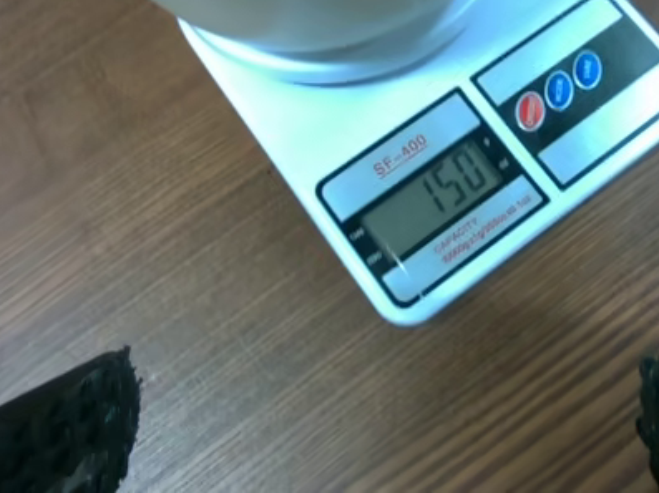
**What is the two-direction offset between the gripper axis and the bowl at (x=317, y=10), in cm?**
Left 2 centimetres, up 5 centimetres

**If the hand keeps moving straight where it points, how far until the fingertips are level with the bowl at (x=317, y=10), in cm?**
8 centimetres

